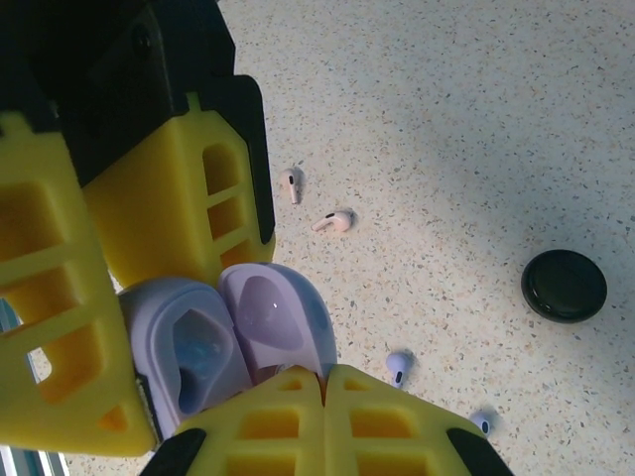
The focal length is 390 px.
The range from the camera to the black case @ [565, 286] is 0.249 m.
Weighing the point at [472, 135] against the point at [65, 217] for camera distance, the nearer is the point at [65, 217].
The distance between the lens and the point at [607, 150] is 0.292 m.
